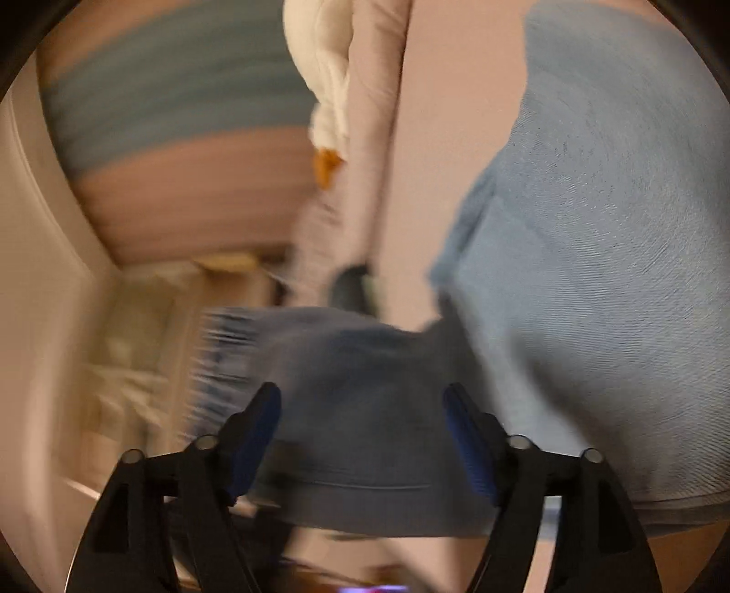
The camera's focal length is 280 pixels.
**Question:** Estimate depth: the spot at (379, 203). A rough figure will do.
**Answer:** 0.54m

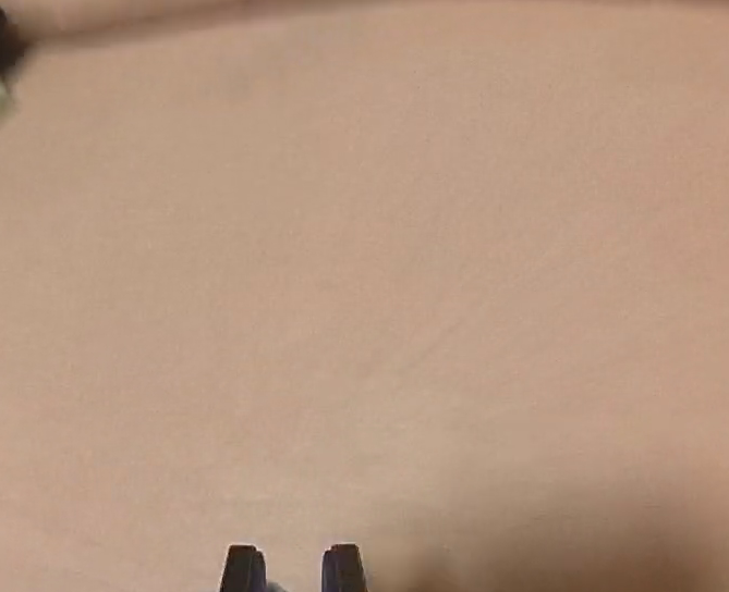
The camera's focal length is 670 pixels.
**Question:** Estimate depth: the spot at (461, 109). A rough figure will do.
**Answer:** 0.27m

